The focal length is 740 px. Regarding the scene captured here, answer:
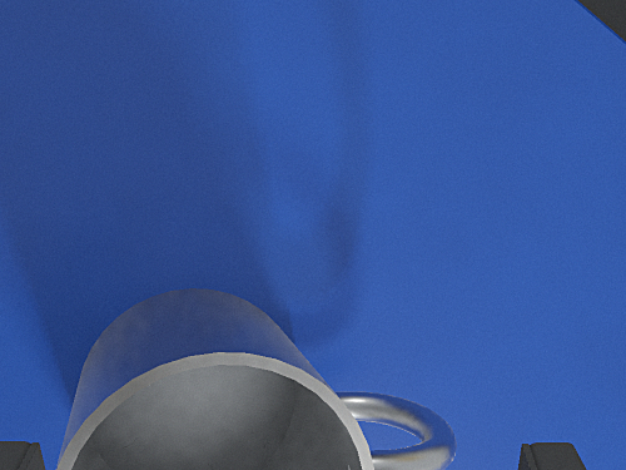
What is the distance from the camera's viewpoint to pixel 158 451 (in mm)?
260

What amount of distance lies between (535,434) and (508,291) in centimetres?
6.1

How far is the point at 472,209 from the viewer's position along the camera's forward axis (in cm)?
28.2

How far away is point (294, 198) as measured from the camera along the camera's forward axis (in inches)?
10.47

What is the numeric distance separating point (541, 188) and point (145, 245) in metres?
0.151

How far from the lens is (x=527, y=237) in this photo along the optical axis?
0.947 ft

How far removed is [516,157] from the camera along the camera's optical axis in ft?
0.932

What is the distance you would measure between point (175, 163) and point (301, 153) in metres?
0.044

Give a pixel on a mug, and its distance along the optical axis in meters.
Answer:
[224, 443], 0.265 meters

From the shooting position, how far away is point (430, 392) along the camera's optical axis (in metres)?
0.286

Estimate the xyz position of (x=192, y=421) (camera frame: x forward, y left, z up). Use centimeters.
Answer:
(26.1, 4.3, -6.6)

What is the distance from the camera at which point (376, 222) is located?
0.274m

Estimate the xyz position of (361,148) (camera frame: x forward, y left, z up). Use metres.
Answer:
(0.270, -0.017, 0.031)

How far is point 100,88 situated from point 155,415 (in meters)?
0.112

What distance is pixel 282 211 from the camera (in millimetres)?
265
